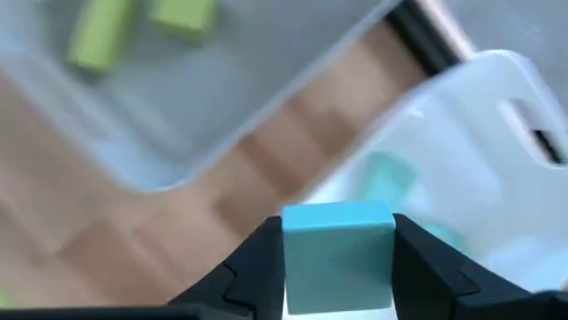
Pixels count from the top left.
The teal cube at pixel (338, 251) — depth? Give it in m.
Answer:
0.092 m
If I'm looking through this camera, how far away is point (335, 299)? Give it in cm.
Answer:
9.7 cm
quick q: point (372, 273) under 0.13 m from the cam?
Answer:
yep
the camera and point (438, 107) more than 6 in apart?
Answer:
yep
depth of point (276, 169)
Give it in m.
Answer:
0.259 m
